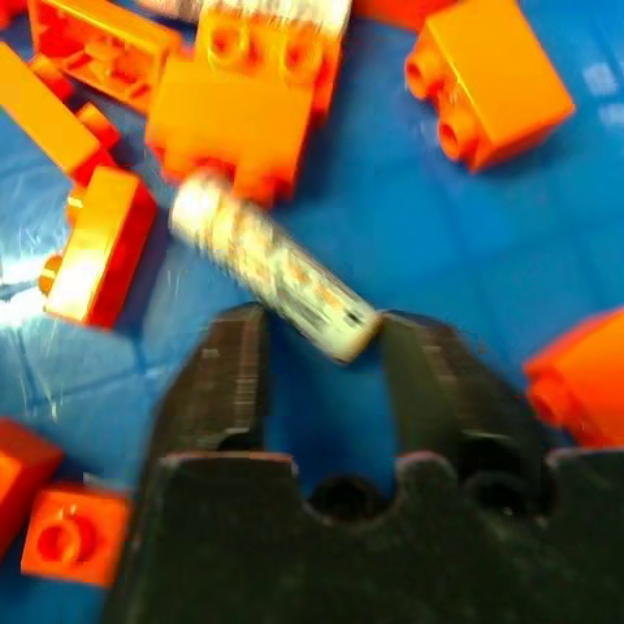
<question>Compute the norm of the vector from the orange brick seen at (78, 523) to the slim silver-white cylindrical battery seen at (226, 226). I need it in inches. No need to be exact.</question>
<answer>2 in</answer>
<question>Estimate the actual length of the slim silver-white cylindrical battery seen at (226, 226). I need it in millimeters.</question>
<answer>49 mm</answer>
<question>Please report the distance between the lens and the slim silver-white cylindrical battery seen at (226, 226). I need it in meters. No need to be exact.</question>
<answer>0.10 m</answer>
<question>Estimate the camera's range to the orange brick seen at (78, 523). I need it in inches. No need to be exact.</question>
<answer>4 in</answer>
